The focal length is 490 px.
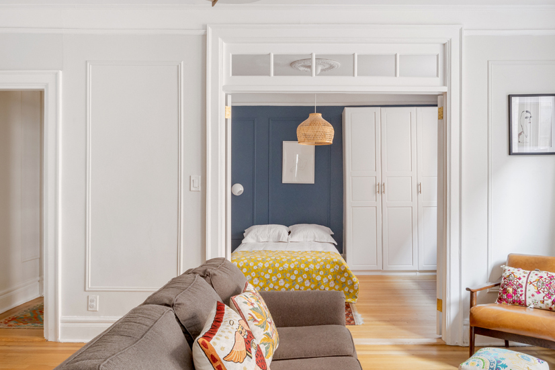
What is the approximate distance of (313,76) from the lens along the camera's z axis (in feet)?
12.4

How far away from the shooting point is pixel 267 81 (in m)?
3.78

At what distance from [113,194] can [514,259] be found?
3.09 m

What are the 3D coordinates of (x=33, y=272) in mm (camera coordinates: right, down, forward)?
(-2588, 934, 5393)

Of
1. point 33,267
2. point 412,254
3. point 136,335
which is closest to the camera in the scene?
point 136,335

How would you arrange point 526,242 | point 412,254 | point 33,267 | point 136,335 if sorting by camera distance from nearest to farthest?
point 136,335, point 526,242, point 33,267, point 412,254

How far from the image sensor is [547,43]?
145 inches

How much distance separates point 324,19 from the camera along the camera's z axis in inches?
149

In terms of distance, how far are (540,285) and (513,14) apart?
6.67ft

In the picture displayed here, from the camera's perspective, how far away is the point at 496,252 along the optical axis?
12.3 ft

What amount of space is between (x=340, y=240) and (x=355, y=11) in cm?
358

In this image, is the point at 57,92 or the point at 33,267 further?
the point at 33,267

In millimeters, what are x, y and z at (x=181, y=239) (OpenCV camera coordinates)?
(-732, 422, 3862)

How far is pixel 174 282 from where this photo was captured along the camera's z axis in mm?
2136

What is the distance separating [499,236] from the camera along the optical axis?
12.3ft

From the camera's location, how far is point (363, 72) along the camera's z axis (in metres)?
3.80

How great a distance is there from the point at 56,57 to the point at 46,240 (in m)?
1.42

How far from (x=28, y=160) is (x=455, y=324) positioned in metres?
4.44

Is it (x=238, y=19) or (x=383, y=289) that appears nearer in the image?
(x=238, y=19)

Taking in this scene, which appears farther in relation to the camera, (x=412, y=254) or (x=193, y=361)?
(x=412, y=254)

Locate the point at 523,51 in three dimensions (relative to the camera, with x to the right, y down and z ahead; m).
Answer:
(1.89, -1.03, 3.70)

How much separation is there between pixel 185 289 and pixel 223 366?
1.83ft

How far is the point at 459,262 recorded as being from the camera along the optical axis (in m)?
3.76
